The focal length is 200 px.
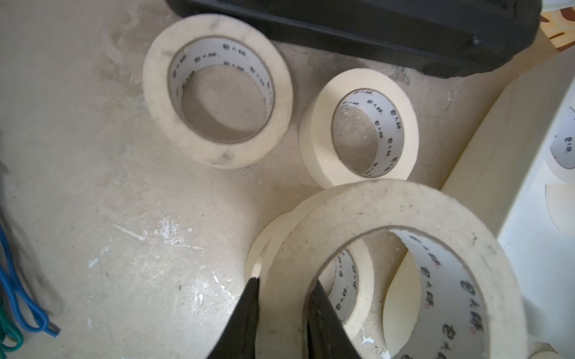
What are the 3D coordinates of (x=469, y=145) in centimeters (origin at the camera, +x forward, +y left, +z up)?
(25.3, -23.1, 3.7)

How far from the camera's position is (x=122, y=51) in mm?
173

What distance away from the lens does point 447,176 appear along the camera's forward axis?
259mm

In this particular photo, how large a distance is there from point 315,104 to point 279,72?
0.04m

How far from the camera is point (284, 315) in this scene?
74 mm

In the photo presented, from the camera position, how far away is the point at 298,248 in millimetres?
78

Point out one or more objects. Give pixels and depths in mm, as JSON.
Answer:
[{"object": "black case", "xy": [373, 27], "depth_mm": 177}, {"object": "masking tape roll", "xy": [389, 211], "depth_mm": 82}]

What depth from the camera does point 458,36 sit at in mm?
185

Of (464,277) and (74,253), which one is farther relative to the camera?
(74,253)

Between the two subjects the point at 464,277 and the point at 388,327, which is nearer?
the point at 464,277

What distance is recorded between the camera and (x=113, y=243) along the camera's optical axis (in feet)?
0.54

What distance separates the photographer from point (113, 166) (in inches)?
6.58

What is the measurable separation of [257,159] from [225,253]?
89mm

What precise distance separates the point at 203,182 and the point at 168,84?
3.09 inches

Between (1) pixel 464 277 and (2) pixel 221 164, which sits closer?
(1) pixel 464 277

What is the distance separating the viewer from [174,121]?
14.8 centimetres

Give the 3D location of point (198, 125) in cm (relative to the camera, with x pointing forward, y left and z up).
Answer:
(18.5, 8.0, 4.3)

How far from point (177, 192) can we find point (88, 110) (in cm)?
9.3
